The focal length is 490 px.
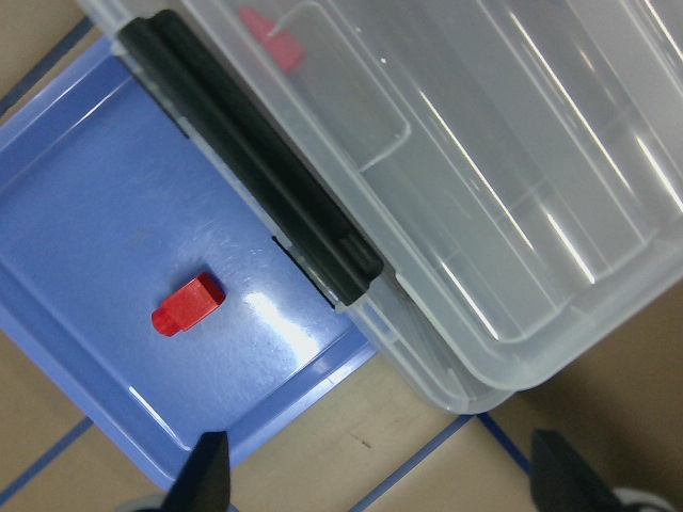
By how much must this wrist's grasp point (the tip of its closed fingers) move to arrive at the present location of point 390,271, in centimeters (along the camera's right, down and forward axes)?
(1.3, -4.9, 11.6)

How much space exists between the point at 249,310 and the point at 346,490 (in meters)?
0.199

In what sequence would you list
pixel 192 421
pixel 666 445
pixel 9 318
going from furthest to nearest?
pixel 666 445, pixel 192 421, pixel 9 318

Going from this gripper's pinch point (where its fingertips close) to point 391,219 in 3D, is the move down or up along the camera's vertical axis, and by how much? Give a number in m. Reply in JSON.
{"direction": "up", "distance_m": 0.078}

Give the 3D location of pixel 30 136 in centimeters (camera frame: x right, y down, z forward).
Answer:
(-25.0, -9.5, 39.0)

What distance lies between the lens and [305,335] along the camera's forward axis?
0.448 meters

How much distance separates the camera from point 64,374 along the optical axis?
0.414 metres

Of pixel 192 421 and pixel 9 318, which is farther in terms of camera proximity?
pixel 192 421

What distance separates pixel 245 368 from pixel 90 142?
0.235m

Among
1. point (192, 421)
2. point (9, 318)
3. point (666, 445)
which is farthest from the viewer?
point (666, 445)

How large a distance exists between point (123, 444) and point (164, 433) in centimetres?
3.7

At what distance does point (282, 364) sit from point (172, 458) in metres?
0.128

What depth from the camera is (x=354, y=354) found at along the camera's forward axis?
0.430m

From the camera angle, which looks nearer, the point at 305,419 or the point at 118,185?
the point at 118,185

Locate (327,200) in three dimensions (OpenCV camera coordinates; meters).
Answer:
(-0.010, -0.030, 0.268)

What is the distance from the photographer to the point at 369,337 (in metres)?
0.286

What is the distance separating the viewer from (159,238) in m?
0.426

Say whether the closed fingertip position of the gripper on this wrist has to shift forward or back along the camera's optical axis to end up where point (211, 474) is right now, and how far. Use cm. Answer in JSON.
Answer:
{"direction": "back", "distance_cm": 3.6}

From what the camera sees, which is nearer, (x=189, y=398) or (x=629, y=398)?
(x=189, y=398)

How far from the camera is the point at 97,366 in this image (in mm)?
436

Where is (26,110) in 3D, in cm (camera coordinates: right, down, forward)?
(-24.7, -11.2, 38.0)

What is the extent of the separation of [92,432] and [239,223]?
0.235 metres

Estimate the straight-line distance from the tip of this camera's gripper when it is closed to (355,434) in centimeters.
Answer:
32.4

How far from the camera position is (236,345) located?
444mm

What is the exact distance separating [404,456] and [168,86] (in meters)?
0.385

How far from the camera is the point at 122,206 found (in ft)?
1.376

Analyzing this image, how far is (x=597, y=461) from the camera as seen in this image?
485 millimetres
